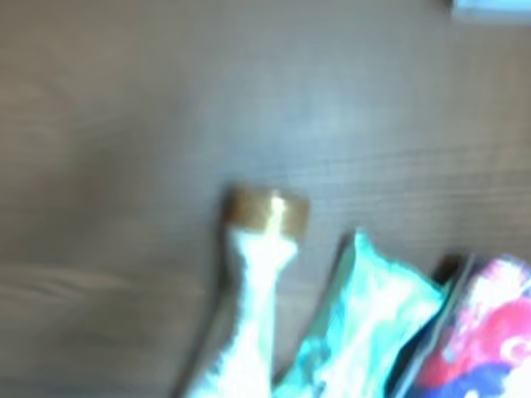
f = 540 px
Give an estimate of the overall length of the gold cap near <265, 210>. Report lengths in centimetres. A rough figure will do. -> 6cm
